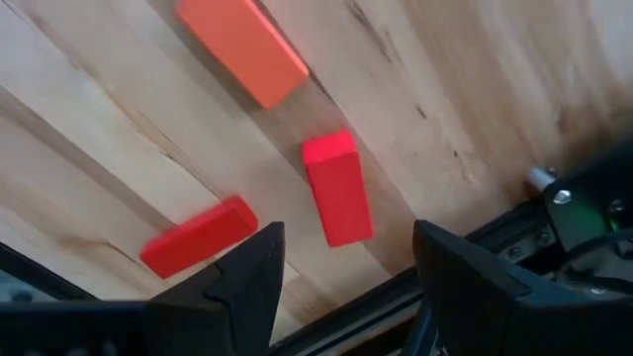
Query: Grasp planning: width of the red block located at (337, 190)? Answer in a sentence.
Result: Side to side, the width of the red block located at (337, 190) is about 2.8 cm.
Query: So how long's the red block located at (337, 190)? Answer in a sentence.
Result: The length of the red block located at (337, 190) is about 6.7 cm.
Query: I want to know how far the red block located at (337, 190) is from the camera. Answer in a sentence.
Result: The red block located at (337, 190) is at a depth of 17.8 cm.
